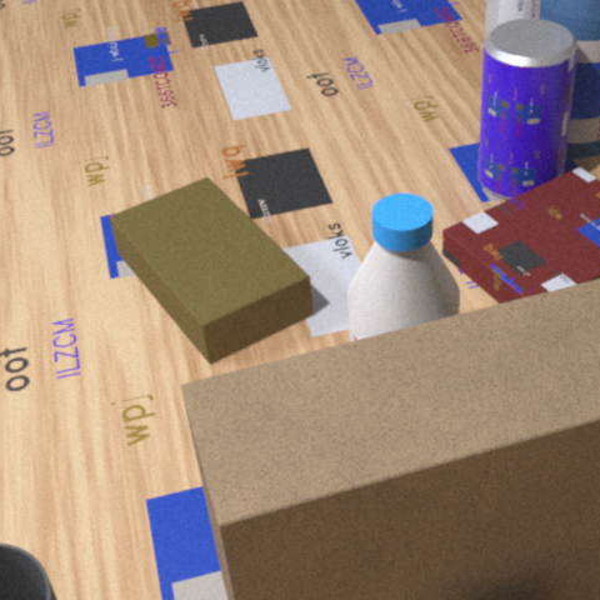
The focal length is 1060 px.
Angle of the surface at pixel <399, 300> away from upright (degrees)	25°
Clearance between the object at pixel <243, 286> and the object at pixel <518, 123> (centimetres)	18 cm
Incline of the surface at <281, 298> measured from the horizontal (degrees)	90°
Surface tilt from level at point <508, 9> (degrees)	90°
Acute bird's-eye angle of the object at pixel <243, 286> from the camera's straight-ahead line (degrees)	28°
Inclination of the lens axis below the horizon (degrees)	42°
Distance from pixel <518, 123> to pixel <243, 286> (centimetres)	23 cm
